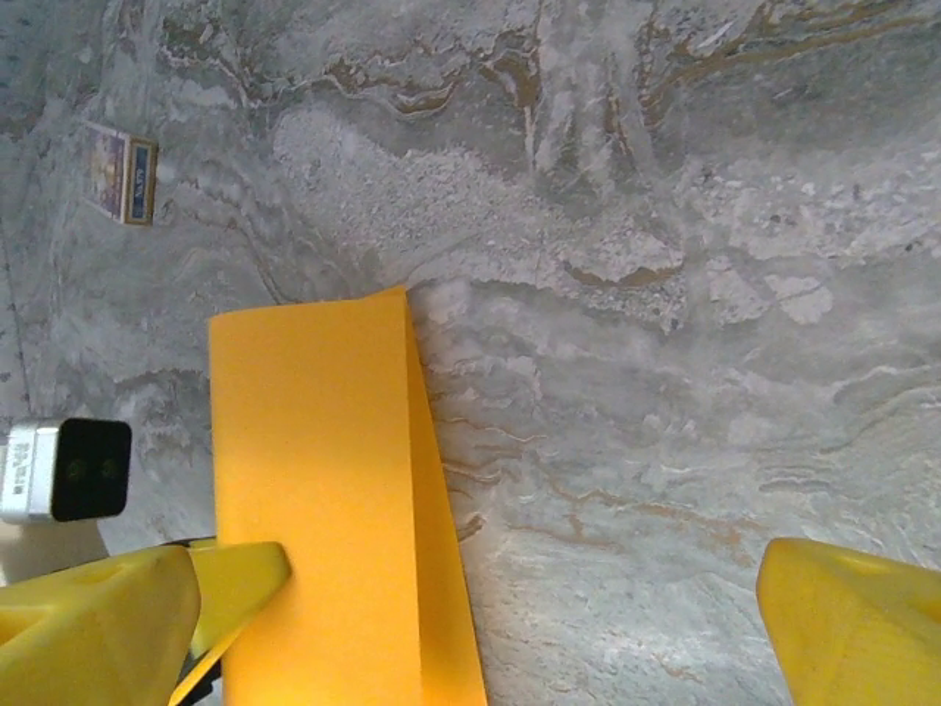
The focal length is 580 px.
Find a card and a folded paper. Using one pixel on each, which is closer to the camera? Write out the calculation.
Card: pixel (125, 174), depth: about 38.6 cm
Folded paper: pixel (316, 486), depth: about 21.9 cm
Compare the depths: 21.9 < 38.6
Closer to the camera: folded paper
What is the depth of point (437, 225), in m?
0.230
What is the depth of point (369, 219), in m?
0.256
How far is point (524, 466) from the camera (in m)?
0.211
